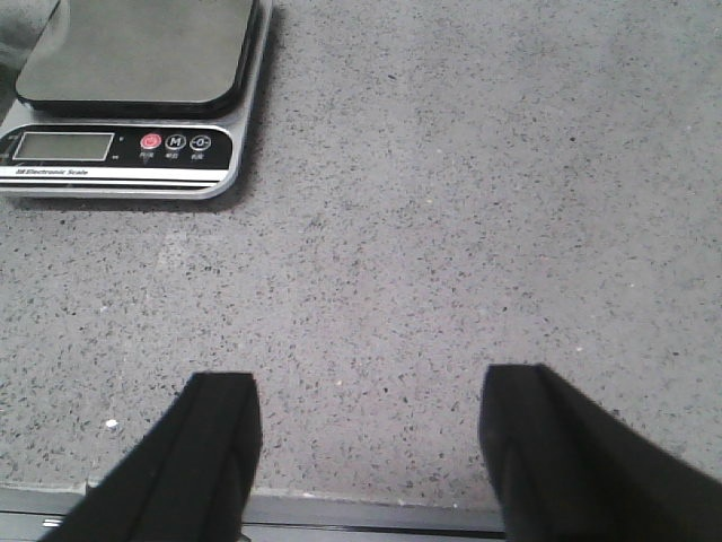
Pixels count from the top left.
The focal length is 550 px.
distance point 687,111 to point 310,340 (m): 0.282
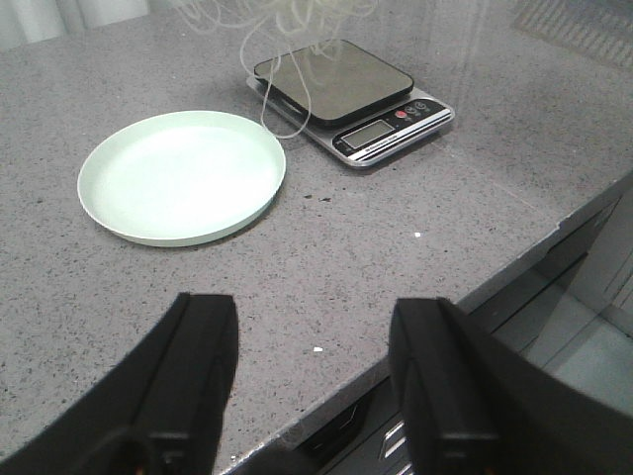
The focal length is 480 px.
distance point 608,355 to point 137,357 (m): 1.443
